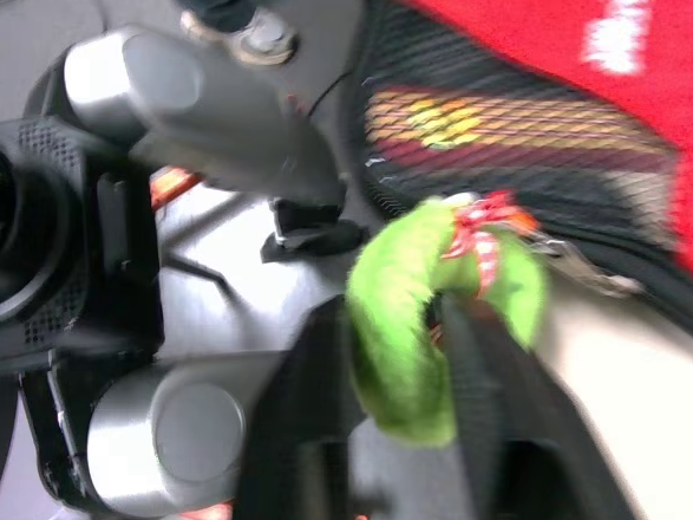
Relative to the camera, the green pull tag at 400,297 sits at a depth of 0.091 m.
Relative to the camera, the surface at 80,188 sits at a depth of 0.255 m.
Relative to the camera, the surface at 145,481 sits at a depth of 0.240 m.
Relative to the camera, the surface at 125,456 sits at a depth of 0.242 m.
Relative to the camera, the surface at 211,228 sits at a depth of 0.977 m.
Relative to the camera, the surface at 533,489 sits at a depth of 0.064 m.
